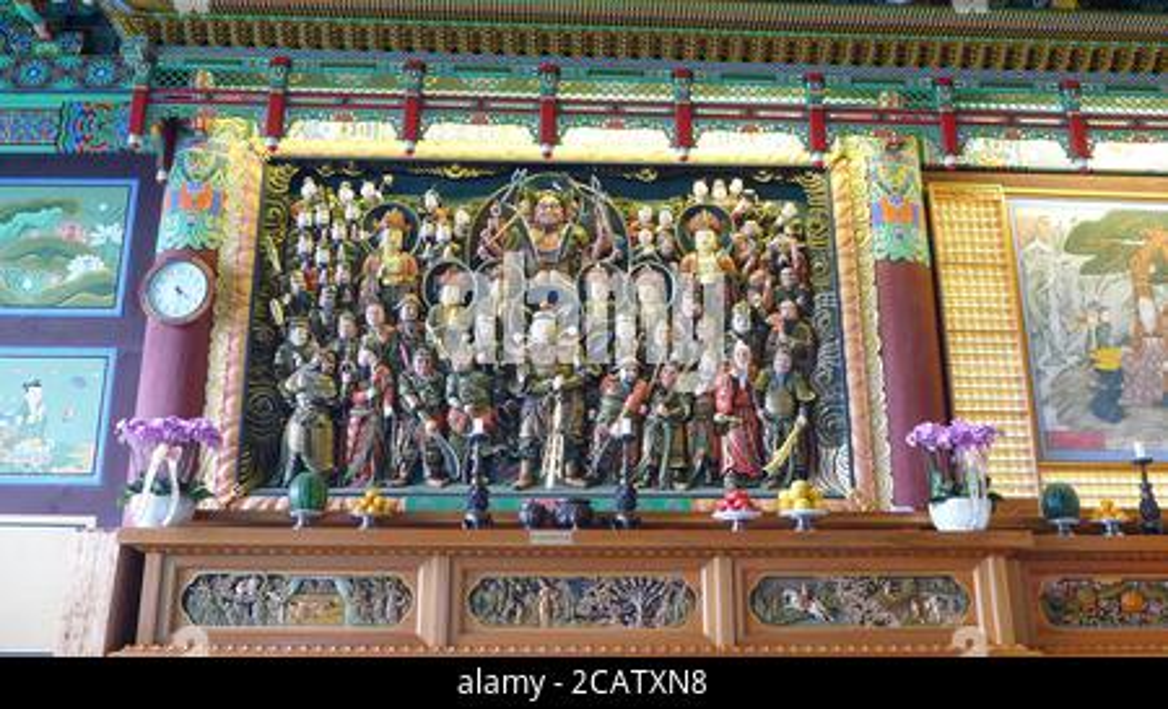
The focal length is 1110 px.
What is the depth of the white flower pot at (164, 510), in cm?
512.9
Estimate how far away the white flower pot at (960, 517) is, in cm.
521.1
